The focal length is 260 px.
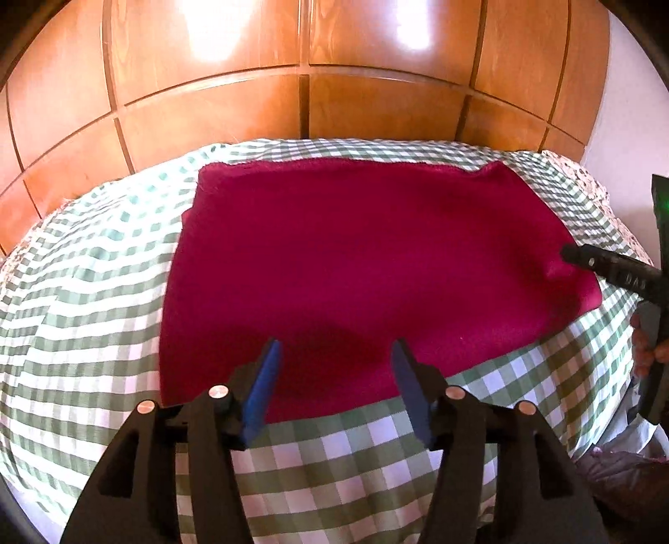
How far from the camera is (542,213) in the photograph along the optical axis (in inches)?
9.45

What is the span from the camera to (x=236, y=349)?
0.137 m

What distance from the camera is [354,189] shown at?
0.227 m

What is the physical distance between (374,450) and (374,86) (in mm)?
566

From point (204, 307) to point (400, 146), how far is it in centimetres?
40.9

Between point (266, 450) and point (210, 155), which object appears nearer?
point (266, 450)

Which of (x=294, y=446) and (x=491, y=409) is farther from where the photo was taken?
(x=294, y=446)

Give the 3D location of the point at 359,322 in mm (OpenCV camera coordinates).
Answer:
(17, 24, 151)

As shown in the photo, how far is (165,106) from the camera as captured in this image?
1.068ft

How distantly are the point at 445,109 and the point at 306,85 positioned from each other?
32.8 cm

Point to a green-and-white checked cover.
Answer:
(84, 293)

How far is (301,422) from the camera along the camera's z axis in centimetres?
13.0

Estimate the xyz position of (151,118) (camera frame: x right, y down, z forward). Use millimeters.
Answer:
(-347, -314, 330)

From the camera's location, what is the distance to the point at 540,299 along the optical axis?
6.56 inches

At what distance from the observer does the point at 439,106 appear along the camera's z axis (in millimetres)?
455

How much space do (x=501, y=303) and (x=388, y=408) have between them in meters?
0.114

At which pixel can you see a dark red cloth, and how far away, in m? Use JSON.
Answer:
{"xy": [356, 260], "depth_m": 0.179}

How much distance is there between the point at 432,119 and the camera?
480 millimetres
